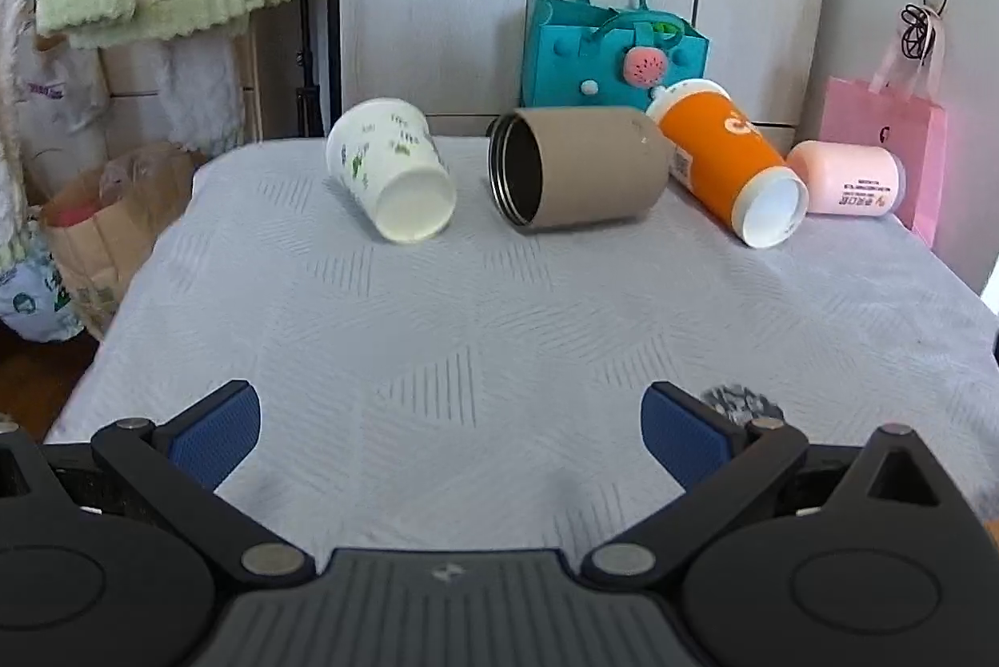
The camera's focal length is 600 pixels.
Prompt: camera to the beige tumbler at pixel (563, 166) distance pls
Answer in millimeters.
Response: About 341 mm from the camera.

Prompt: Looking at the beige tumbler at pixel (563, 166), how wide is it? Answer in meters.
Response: About 0.073 m, judging by the image.

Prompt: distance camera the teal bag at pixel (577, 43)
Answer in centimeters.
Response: Somewhere near 86.4 cm.

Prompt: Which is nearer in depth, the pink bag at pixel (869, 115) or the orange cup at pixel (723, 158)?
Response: The orange cup, I think.

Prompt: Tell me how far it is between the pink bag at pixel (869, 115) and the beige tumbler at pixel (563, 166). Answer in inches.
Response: Approximately 36.2 in.

